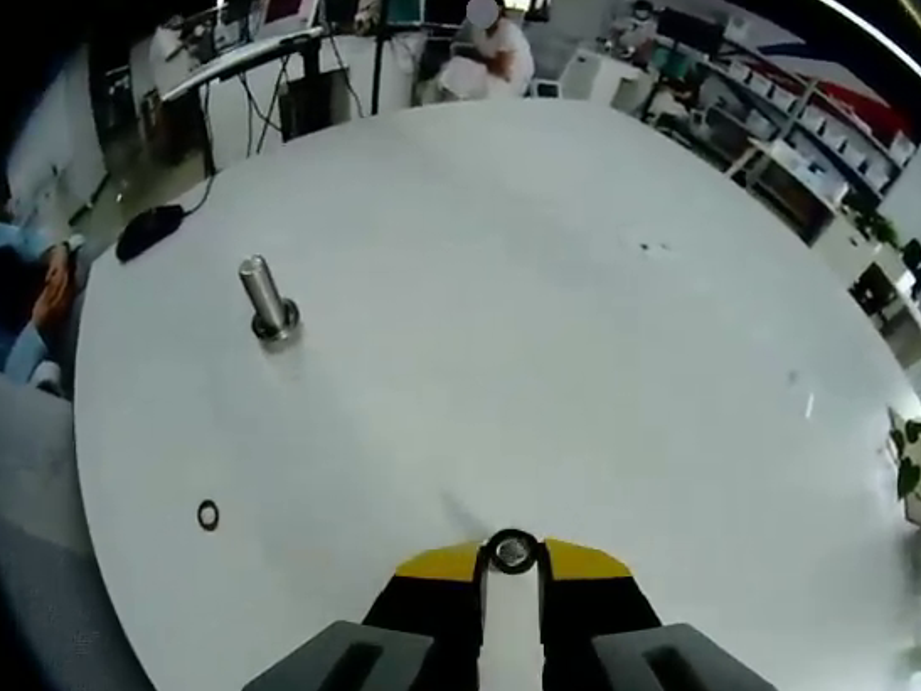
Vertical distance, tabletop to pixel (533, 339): 0.000 m
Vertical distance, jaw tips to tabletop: 0.061 m
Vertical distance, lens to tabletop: 0.195 m
